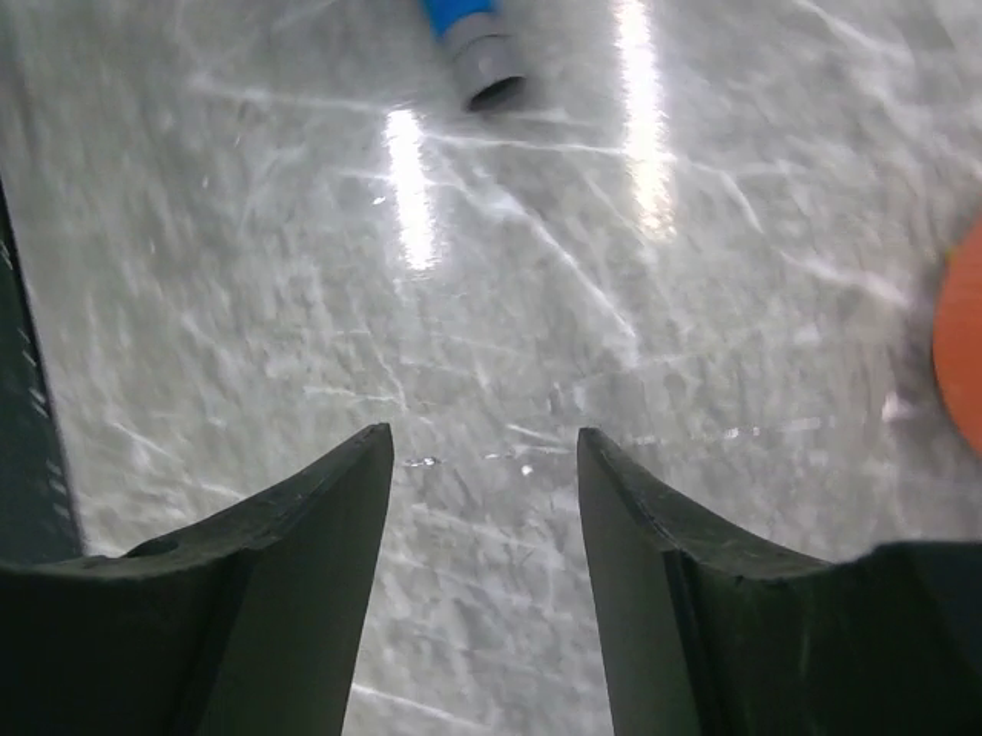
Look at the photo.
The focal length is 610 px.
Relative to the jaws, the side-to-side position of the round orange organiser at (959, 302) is sixteen centimetres right.
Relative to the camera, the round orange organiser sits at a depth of twenty-one centimetres.
